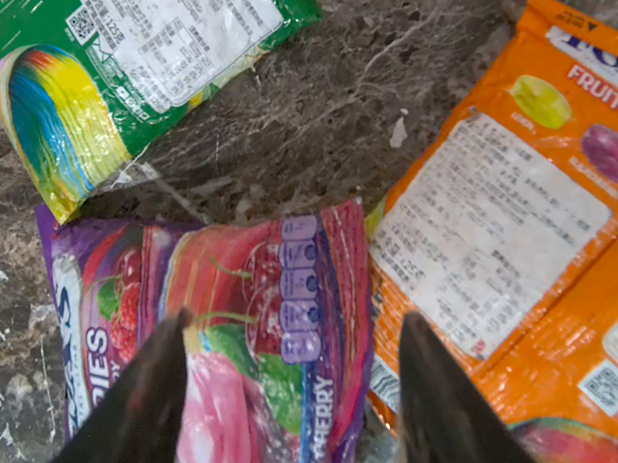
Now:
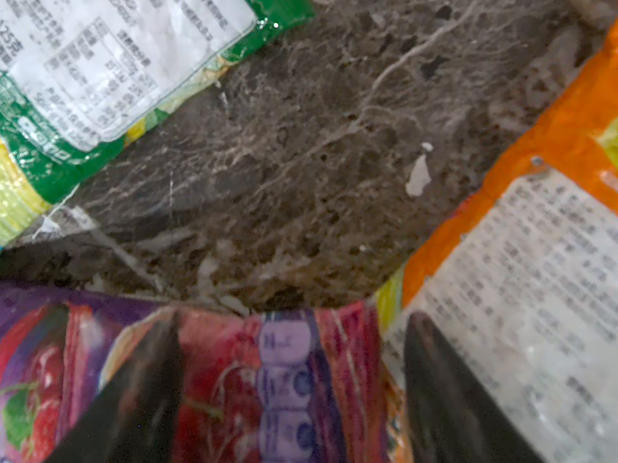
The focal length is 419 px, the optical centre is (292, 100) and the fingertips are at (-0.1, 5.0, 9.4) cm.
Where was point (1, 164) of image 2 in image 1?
[102, 121]
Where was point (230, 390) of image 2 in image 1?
[259, 259]
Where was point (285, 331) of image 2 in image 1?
[299, 221]
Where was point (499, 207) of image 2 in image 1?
[447, 141]
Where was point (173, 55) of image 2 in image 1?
[225, 44]
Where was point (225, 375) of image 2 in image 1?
[255, 250]
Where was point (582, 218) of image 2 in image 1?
[499, 142]
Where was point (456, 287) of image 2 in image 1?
[419, 197]
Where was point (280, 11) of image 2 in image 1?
[300, 12]
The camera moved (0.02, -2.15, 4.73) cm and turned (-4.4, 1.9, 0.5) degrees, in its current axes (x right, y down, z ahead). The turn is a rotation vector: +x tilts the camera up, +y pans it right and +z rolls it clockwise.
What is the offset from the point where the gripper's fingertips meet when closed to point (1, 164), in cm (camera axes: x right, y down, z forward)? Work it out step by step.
Match in image 1: (102, 121)
Lens distortion: small
With the camera's turn undone = (102, 121) rotated by (4.4, -1.9, -0.5) degrees = (85, 91)
Parallax in x = 85 - 1 = 84 px
Pixels from centre = 85 - 292 = -207 px
Depth = (focal length * move right - pixels from centre * move ahead) / parallax = (419 * 0.02 - (-207) * 4.73) / 84 = (8.38 - (-979.11)) / 84 = 987.49 / 84 = 11.8 cm
Right of the camera = (x - centre x) * depth / focal length = (1 - 292) * 11.8 / 419 = -8.2 cm
Down from the camera = (y - centre y) * depth / focal length = (164 - 100) * 11.8 / 419 = 1.8 cm
From the fingertips = (right, down, depth) - fingertips = (-8.2, 1.8, 11.8) - (-0.1, 5.0, 9.4) = (-8.1, -3.2, 2.4) cm
Between the fingers? no
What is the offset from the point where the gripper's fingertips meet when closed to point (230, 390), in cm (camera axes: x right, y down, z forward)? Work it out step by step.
Match in image 1: (259, 259)
Lens distortion: small
With the camera's turn undone = (259, 259) rotated by (4.4, -1.9, -0.5) degrees = (247, 224)
Parallax in y = 224 - 390 = -166 px
Pixels from centre = 224 - 100 = 124 px
Depth = (focal length * move down - pixels from centre * move ahead) / parallax = (419 * (-2.15) - 124 * 4.73) / (-166) = (-900.85 - 586.52) / (-166) = -1487.37 / (-166) = 9.0 cm
Right of the camera ~ -1.3 cm
Down from the camera ~ 5.8 cm
From the fingertips = (right, down, depth) - fingertips = (-1.3, 5.8, 9.0) - (-0.1, 5.0, 9.4) = (-1.2, 0.8, -0.4) cm
Between the fingers? yes
